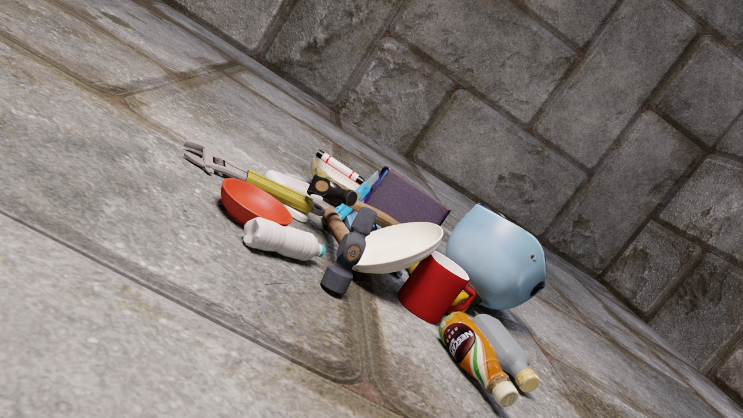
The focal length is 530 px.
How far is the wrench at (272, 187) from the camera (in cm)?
95.2
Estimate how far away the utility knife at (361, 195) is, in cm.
115.2
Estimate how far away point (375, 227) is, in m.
1.073
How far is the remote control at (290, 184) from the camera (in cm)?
108.7
